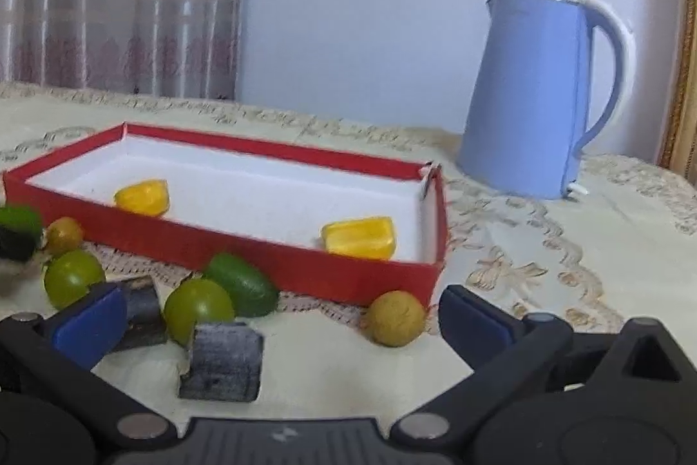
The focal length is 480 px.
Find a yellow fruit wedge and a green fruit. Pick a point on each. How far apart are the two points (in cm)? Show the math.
Yellow fruit wedge: pixel (149, 197), depth ≈ 33.9 cm
Green fruit: pixel (252, 293), depth ≈ 24.6 cm
Gap across the image ≈ 9.3 cm
Depth gap = 33.9 - 24.6 = 9.3 cm
Distance = sqrt(gap across the image^2 + depth gap^2) = sqrt(9.3^2 + 9.3^2) = 13.2 cm
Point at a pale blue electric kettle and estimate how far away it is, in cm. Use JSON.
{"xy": [524, 138], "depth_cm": 47.6}
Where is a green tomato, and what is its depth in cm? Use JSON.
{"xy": [70, 275], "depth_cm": 20.6}
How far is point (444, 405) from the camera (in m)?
0.06
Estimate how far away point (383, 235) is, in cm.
30.9
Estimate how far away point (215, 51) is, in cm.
147.3
